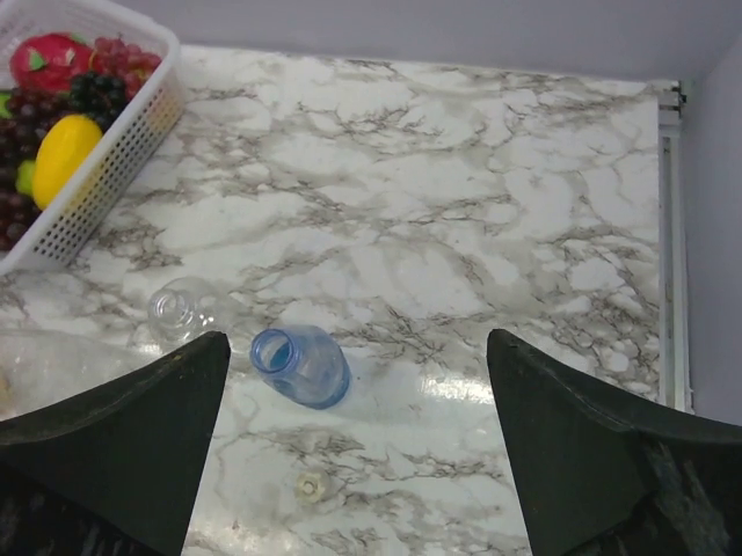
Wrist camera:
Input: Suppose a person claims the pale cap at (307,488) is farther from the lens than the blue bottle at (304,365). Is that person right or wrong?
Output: right
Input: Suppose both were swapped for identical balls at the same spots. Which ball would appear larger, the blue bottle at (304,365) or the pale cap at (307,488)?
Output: the blue bottle
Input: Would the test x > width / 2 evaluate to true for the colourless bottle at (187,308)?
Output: no
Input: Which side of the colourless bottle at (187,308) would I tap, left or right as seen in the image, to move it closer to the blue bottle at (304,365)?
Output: left
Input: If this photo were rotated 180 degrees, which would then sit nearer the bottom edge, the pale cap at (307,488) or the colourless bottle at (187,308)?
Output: the colourless bottle
